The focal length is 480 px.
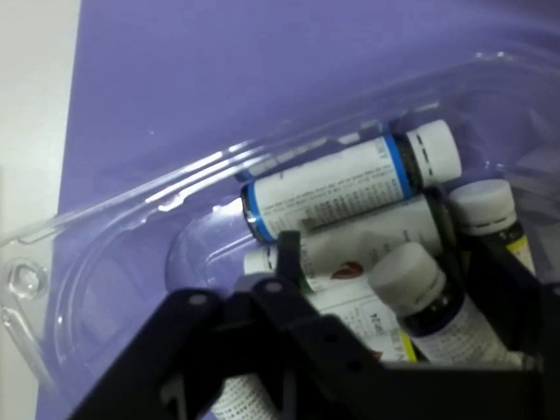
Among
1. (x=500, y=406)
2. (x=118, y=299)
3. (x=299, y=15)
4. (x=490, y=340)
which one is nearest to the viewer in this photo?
(x=500, y=406)

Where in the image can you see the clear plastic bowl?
[195, 168]

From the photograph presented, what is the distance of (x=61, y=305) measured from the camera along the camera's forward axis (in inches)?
8.79

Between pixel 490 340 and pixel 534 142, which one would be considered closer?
pixel 490 340

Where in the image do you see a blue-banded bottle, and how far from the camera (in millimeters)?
(331, 188), 166 millimeters

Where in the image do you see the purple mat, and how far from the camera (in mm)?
(175,48), 186 mm

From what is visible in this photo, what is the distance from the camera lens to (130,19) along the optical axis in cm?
18.5

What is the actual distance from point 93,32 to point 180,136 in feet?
0.167

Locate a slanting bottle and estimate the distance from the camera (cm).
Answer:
(442, 329), 15.6 cm

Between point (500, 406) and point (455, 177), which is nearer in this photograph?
point (500, 406)

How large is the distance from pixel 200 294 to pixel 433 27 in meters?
0.128

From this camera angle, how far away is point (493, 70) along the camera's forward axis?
17.3 centimetres

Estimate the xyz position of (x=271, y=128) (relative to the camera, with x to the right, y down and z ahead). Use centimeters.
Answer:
(-0.3, -3.2, 18.9)

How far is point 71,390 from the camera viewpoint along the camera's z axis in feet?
0.773

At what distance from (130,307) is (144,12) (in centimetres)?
12.5

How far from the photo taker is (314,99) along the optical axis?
184 millimetres

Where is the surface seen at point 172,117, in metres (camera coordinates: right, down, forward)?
(-0.043, -0.037, 0.193)

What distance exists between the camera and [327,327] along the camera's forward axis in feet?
0.321

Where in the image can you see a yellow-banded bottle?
(494, 220)

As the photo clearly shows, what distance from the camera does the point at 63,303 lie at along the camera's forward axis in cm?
22.3

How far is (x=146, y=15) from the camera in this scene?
0.184 metres

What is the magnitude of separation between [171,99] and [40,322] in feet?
0.404
